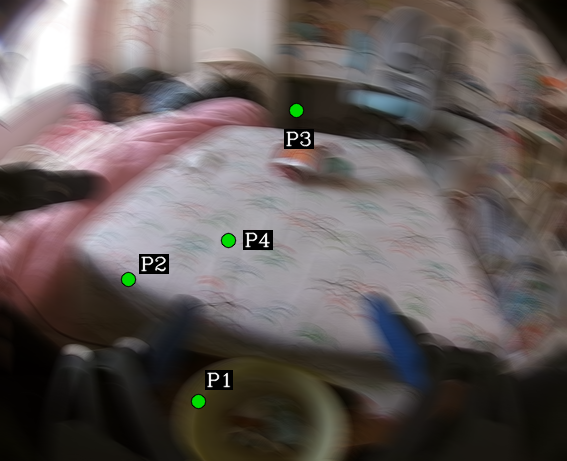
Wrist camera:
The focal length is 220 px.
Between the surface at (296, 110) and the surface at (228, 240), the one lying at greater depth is the surface at (296, 110).
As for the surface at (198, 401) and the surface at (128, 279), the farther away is the surface at (198, 401).
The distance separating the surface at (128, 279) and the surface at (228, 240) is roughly 4.3 inches.
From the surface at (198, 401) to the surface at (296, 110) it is 60.5 inches.
